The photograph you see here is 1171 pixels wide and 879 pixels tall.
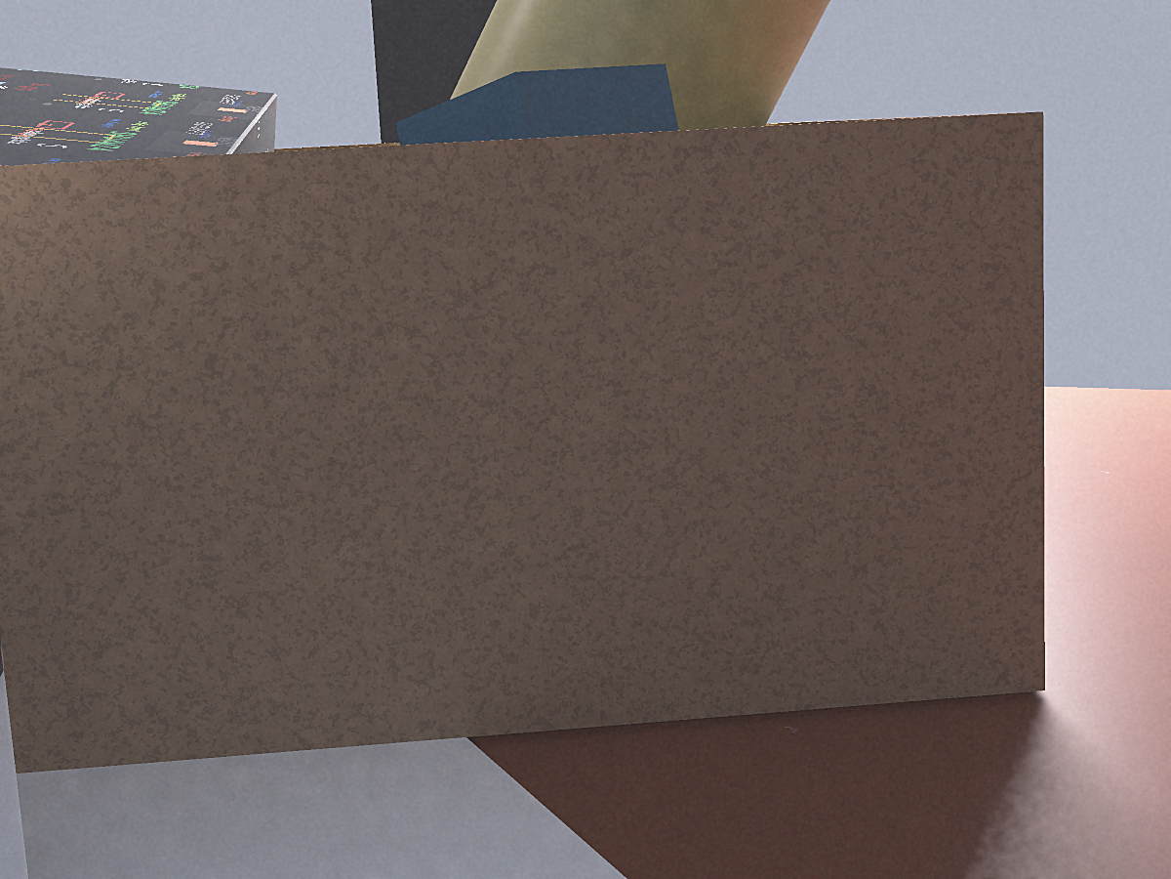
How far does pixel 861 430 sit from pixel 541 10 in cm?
19.7

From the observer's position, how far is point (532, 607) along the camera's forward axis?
1.132 ft

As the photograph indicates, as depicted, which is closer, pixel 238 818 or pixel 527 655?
pixel 238 818

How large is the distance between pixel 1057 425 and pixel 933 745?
13.88 inches

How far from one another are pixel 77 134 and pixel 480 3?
10.894 feet

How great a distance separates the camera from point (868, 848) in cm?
28.8

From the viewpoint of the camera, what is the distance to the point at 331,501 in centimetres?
33.7

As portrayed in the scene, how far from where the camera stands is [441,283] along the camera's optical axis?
332mm

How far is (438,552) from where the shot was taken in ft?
1.12

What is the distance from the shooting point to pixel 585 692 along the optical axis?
0.35m

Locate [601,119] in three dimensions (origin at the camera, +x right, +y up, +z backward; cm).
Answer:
(0.4, 7.4, -39.3)

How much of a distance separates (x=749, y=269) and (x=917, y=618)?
0.08 metres

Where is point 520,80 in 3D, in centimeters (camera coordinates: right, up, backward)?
(-1.4, 8.0, -37.8)

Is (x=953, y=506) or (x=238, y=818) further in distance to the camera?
(x=953, y=506)

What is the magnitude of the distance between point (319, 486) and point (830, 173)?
11.9 cm

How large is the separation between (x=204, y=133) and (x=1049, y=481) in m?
0.29

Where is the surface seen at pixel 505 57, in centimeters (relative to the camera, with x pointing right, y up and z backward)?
(-2.3, 11.1, -49.2)

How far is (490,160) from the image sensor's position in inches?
12.94

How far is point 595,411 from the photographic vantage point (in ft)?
1.11

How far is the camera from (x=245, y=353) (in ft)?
1.08
